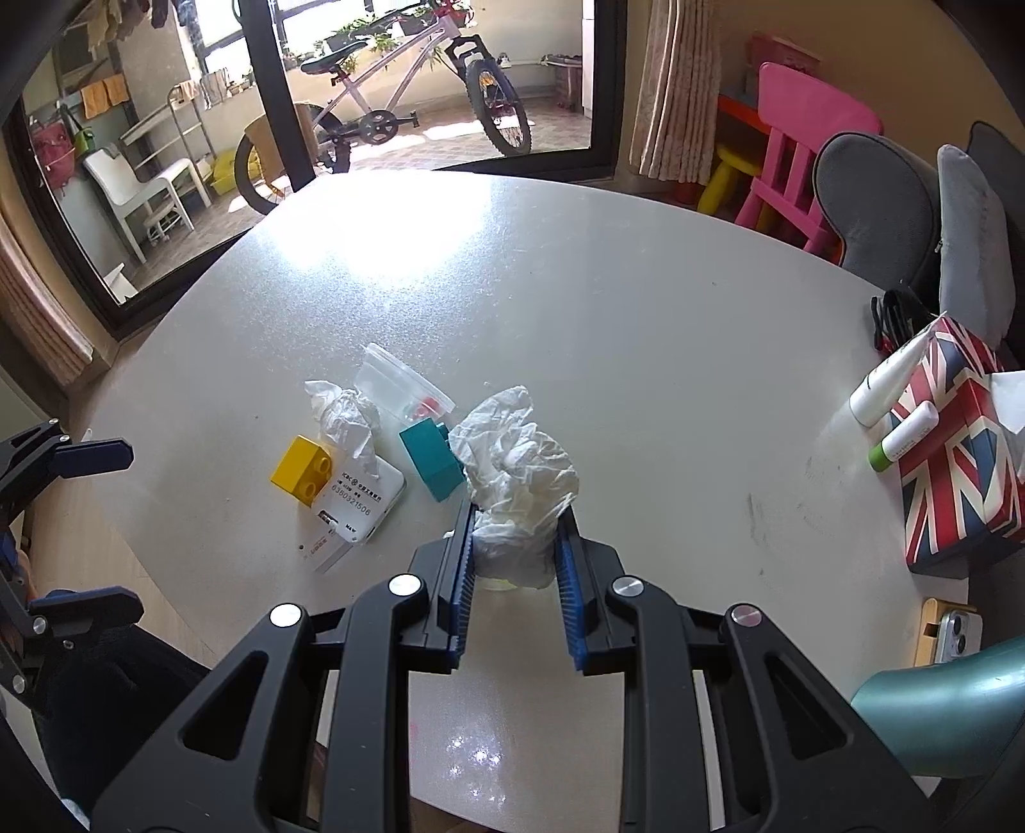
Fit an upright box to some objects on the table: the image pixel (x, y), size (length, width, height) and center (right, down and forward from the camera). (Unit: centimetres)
- yellow toy block: [305, 468]; [3.1, 2.5, 3.2]; [-11.4, 3.5, 20.3] cm

